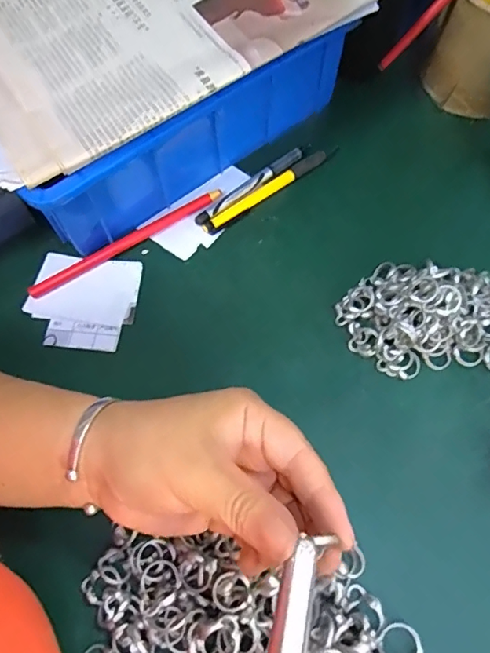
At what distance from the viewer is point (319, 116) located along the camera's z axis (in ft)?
1.433

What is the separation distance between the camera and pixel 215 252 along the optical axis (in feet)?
1.264

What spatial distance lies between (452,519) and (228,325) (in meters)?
0.196

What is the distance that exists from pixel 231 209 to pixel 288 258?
6.2cm

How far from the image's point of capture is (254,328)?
1.180 feet

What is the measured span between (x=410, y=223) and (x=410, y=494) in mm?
213

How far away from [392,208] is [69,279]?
0.268m

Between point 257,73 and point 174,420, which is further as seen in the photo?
point 257,73

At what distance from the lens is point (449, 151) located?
1.400 ft

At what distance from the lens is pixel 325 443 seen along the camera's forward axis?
0.329 m

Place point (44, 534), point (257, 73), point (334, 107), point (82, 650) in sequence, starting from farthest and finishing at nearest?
point (334, 107) → point (257, 73) → point (44, 534) → point (82, 650)

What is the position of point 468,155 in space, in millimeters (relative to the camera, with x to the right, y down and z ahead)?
(195, -150, 423)

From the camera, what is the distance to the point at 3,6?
1.197 feet

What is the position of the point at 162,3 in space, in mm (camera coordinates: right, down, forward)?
(-58, -229, 343)

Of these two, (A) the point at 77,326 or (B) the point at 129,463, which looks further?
(A) the point at 77,326

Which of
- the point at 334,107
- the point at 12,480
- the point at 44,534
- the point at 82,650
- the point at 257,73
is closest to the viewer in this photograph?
the point at 12,480

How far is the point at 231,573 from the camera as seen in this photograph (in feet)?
0.868

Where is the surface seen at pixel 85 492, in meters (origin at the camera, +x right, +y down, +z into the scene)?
(-0.077, 0.080, 0.234)

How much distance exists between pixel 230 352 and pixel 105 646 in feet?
0.632

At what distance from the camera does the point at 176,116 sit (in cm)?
31.5

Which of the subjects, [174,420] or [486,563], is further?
[486,563]

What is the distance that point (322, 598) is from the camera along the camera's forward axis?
276 mm

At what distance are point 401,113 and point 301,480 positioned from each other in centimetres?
36.9
